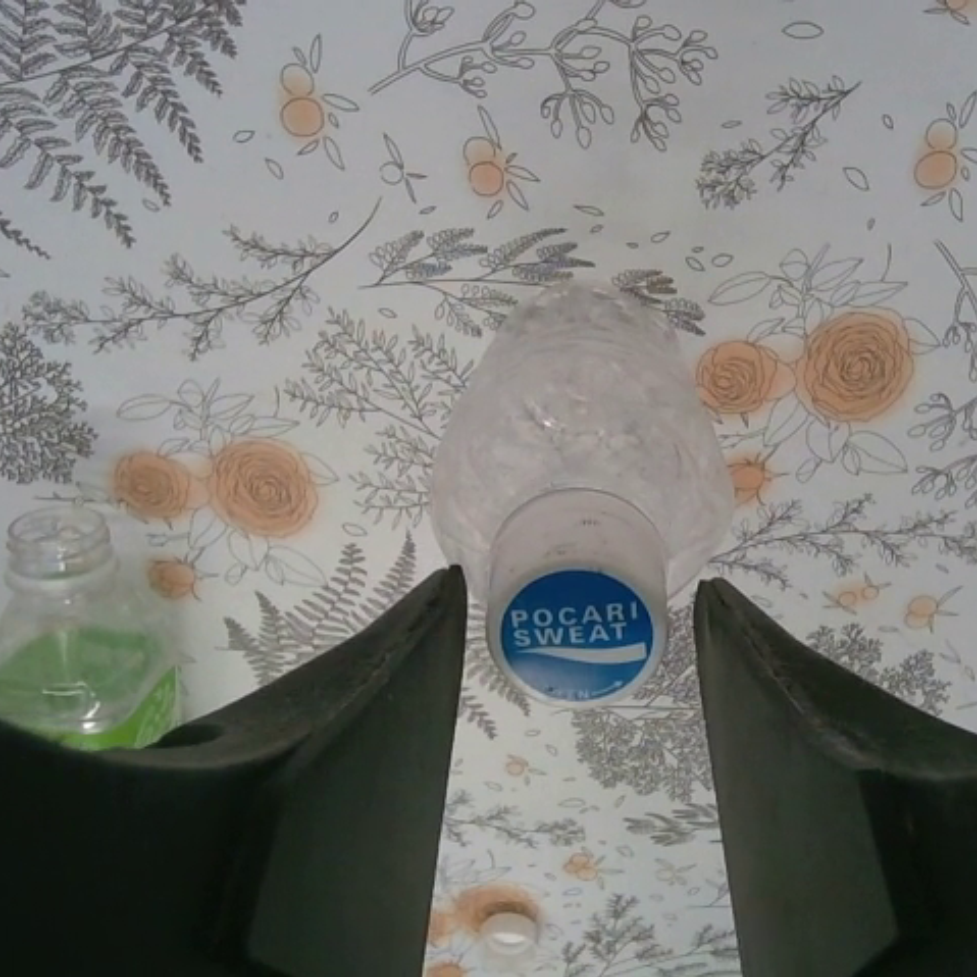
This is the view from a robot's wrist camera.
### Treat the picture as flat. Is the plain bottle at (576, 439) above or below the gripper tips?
Above.

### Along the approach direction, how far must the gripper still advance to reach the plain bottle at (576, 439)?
Approximately 2.4 cm.

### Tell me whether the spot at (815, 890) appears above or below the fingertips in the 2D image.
Below.

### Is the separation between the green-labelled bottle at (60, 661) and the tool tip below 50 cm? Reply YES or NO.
YES

